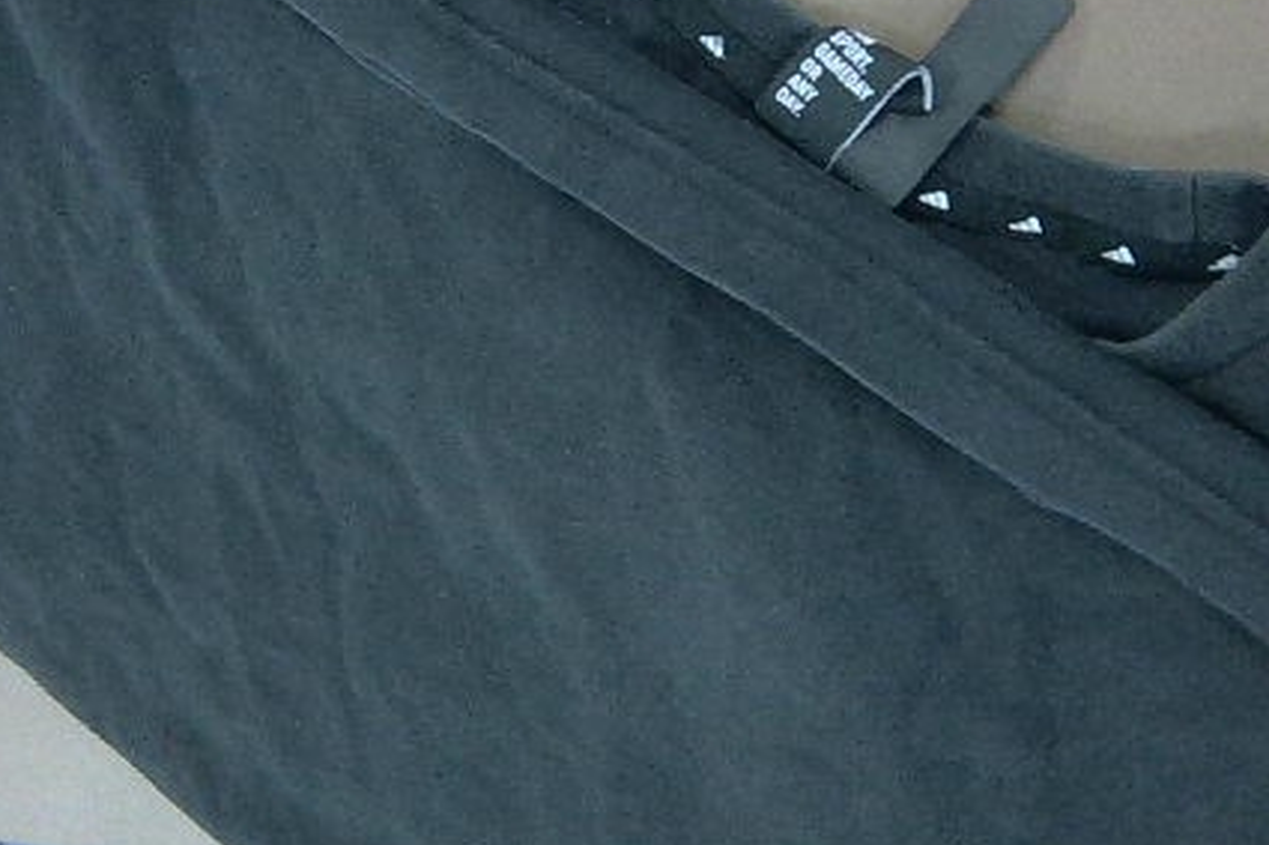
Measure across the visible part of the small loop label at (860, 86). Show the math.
True span ~ 3.0 cm
Edge pixels: (798, 149), (895, 52)
Apparent span = sqrt((895 - 798)**2 + (149 - 52)**2) = 137 px
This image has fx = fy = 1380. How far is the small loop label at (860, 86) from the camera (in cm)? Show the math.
Depth = focal length * true span / apparent span = 1380 * 3.0 / 137 = 30.2 cm
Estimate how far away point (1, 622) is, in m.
0.474
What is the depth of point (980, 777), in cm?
32.7
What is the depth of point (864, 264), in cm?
29.0
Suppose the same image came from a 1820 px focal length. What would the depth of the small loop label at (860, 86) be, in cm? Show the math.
Depth = focal length * true span / apparent span = 1820 * 3.0 / 137 = 39.9 cm
